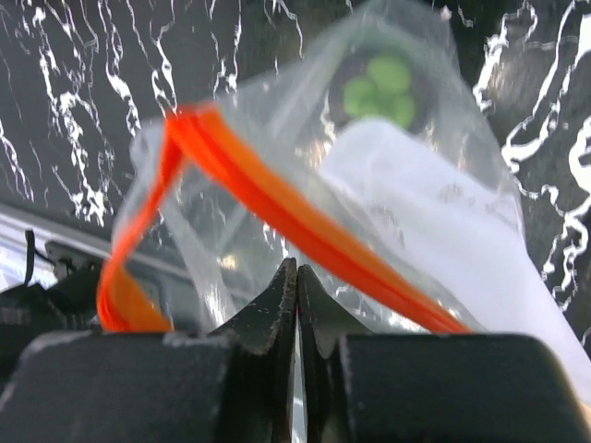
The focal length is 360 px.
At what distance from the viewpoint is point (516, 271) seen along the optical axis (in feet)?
0.901

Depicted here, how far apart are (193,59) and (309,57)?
105 mm

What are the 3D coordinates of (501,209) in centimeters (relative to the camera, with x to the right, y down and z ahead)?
(14.7, -1.1, 26.0)

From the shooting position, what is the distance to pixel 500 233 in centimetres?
26.8

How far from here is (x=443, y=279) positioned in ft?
0.971

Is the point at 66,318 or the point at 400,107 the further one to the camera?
the point at 66,318

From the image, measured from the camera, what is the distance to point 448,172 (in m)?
0.261

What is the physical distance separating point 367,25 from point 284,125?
0.096 meters

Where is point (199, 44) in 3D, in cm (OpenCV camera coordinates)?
(-8.2, -14.8, 29.5)

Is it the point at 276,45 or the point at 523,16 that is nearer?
the point at 523,16

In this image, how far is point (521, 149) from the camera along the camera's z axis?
0.784 ft

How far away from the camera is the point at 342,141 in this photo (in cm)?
28.3

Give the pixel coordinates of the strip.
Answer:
[277,198]

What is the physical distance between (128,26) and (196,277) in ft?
0.860

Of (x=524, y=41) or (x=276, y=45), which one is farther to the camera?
(x=276, y=45)

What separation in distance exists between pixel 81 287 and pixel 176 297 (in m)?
0.116

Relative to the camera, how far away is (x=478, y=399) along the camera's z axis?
3.1 cm

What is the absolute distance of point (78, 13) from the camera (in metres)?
0.327
